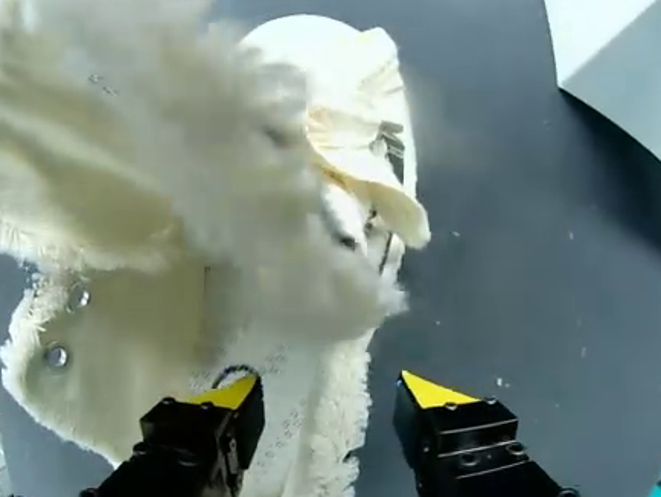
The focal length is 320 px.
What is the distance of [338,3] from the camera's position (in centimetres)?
16.2

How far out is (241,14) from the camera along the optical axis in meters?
0.163

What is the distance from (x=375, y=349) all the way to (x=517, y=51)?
0.686 feet

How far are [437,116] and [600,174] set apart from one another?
122mm

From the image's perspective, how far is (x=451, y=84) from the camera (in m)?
0.157

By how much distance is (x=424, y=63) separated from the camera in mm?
158

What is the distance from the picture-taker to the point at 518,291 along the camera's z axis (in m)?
0.147

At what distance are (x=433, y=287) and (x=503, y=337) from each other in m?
0.049

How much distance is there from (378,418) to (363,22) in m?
0.224

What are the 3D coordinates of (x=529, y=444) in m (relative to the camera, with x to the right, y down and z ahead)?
(0.120, 0.116, 0.140)

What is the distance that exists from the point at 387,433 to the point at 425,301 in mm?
71

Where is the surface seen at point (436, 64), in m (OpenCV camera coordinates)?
(0.061, -0.107, 0.158)

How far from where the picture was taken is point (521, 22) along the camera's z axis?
16.1 centimetres

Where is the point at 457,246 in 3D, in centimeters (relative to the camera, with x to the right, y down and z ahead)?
(6.2, -0.1, 15.0)

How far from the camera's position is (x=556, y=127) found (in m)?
0.154

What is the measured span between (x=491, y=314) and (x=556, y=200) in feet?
0.258

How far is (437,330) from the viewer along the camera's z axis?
147mm

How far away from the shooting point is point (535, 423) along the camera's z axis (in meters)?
0.141
